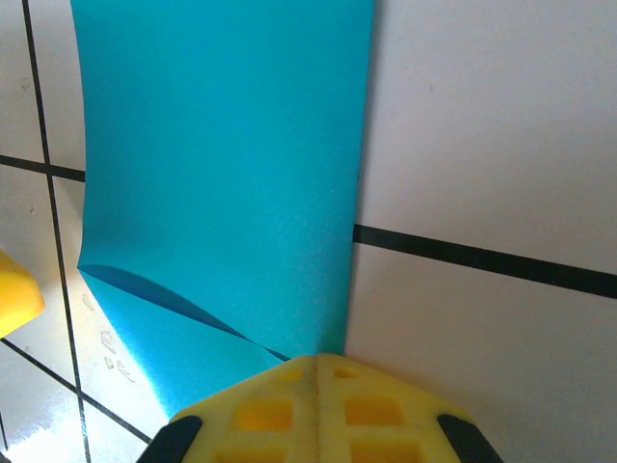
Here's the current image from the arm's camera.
measured depth of the spot at [475, 192] = 6.8 centimetres
the paper at [223, 164] distance from the spot at [241, 117] = 1.3 centimetres
closer to viewer the spot at [400, 85] vs the paper at [223, 164] = the spot at [400, 85]
larger camera distance the spot at [41, 145] or the spot at [241, 117] = the spot at [41, 145]
nearer item, the spot at [384, 256] vs the spot at [188, 274] = the spot at [384, 256]
the spot at [147, 214] distance from lens = 11.7 centimetres
d(the spot at [475, 192], the spot at [41, 145]) = 15.0 centimetres
range the spot at [188, 274] to the spot at [384, 256] = 6.1 centimetres
